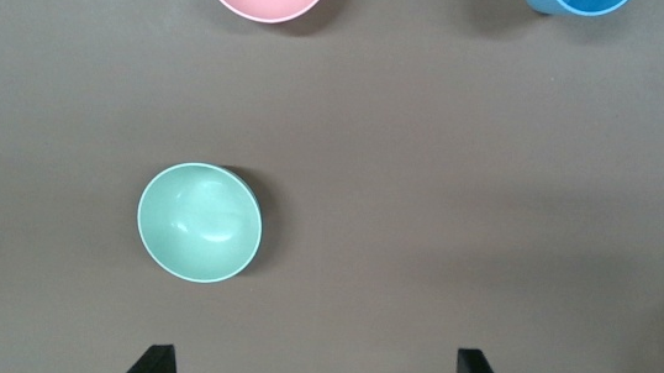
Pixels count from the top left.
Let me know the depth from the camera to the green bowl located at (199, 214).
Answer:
I'd say 22.4 inches.
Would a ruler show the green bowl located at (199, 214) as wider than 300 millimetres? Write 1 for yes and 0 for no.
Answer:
0
